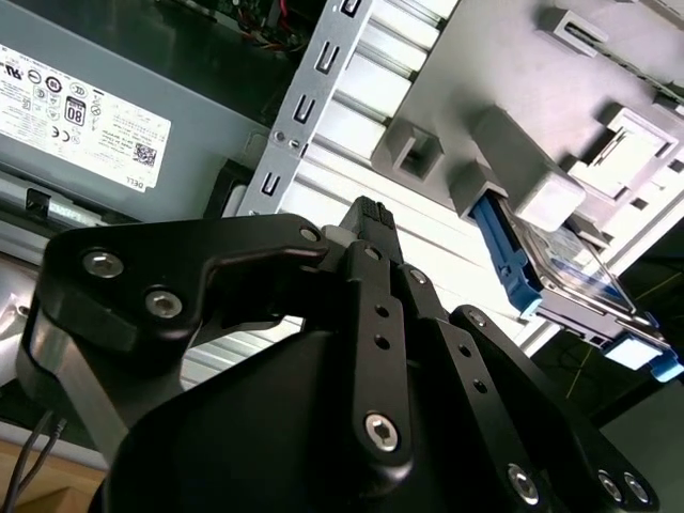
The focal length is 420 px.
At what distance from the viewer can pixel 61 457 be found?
0.893 m

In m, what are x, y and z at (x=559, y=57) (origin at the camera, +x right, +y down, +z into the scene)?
(0.160, -0.145, 0.307)

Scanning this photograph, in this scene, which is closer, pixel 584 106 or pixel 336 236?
pixel 336 236

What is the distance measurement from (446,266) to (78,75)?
0.337m

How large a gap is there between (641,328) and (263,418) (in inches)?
10.95

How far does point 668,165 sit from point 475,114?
0.586ft

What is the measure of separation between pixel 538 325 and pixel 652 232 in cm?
14.2

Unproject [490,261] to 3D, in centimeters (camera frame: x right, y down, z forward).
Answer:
(14.7, 0.7, 41.7)

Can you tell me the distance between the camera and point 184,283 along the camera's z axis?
0.256ft

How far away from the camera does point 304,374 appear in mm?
79

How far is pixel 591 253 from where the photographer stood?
1.065ft

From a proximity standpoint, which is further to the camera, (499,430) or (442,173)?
(442,173)

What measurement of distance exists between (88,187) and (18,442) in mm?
681

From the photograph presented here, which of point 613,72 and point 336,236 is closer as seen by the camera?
point 336,236

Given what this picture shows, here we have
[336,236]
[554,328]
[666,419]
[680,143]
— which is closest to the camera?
[336,236]

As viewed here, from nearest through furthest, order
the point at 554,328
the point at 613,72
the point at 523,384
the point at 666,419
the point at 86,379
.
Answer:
the point at 86,379
the point at 523,384
the point at 613,72
the point at 554,328
the point at 666,419

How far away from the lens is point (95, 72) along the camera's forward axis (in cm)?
18.3

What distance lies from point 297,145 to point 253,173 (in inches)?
1.23

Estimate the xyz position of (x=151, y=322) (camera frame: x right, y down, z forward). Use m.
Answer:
(-0.030, 0.011, 0.067)

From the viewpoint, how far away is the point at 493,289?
1.428 feet

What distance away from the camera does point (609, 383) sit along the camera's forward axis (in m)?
1.675

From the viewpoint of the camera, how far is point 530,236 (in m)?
0.289

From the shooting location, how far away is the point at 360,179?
37.6cm
